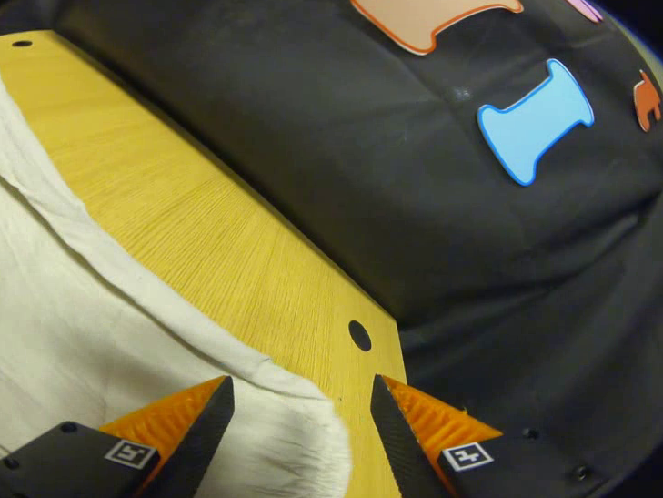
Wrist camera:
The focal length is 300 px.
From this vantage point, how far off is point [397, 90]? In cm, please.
Roughly 31.9 cm from the viewpoint.
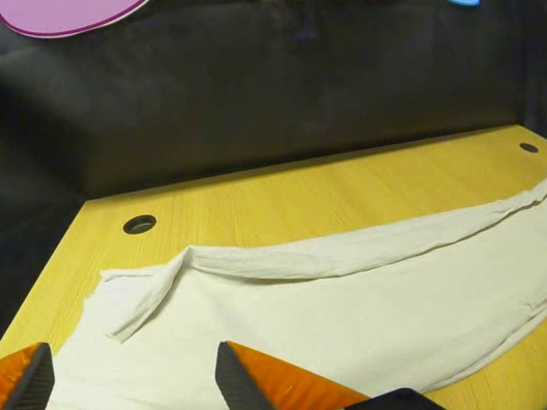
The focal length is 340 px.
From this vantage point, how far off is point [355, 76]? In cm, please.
Roughly 53.0 cm from the viewpoint.
